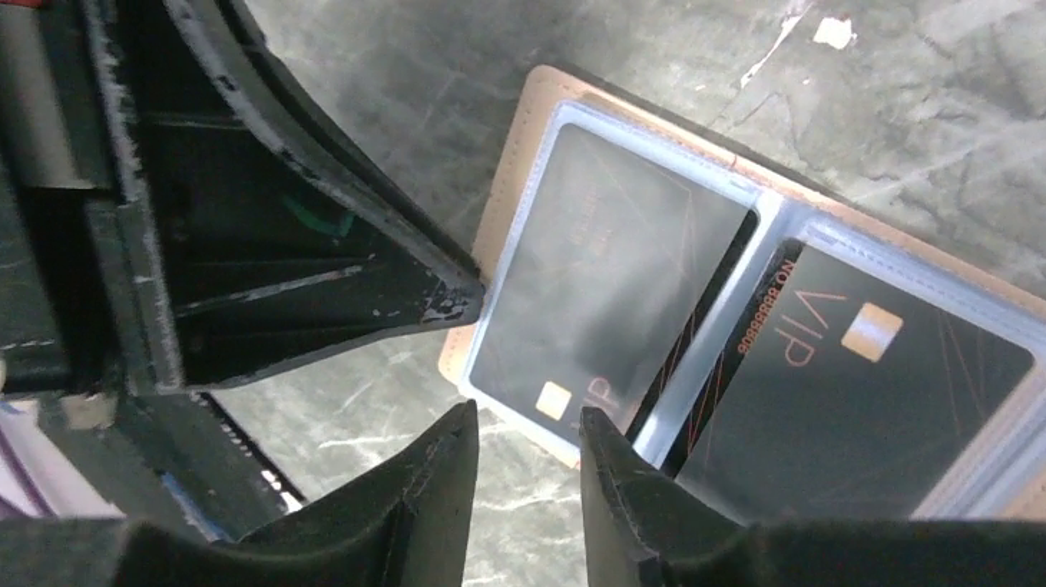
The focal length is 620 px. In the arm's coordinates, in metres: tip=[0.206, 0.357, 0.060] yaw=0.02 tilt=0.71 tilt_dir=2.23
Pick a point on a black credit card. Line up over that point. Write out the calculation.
Black credit card: at (861, 382)
Spot straight below the gripper: (590, 368)
Error right in the picture ~ 0.070 m
Error up in the picture ~ 0.010 m (measured in the arm's xy plane; from this camera angle, the point appears below the landing spot)
Picture right, in the arm's axes = (cos(yaw), sin(yaw)) = (cos(0.02), sin(0.02)) = (1.000, 0.020)
Picture up, in the arm's axes = (-sin(yaw), cos(yaw)) = (-0.020, 1.000)
Move = error right * picture right + error up * picture up = 0.070 * (1.000, 0.020) + 0.010 * (-0.020, 1.000) = (0.070, 0.011) m
Goal = tip + move = (0.206, 0.357) + (0.070, 0.011) = (0.276, 0.368) m
Length of the move = sqrt(0.070**2 + 0.011**2) = 0.071 m
Lined up before moving (within 0.02 m)? 0.071 >= 0.02, so no
